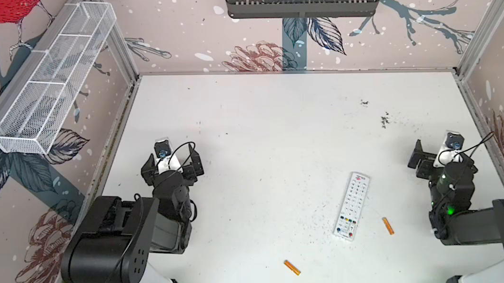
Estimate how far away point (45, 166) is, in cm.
85.2
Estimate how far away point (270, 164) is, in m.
1.015
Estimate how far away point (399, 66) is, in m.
1.286
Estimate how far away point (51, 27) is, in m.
0.860
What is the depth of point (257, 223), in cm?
89.7
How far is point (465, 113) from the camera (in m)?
1.127
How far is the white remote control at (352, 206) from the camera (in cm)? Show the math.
Physical size: about 17.7 cm
Endpoints: (344, 238), (359, 173)
Size in pixels = sqrt((359 - 344)^2 + (238 - 173)^2) = 67 px
Focal length: about 350 px
Depth = focal length * physical size / size in pixels = 350 * 17.7 / 67 = 92.5 cm
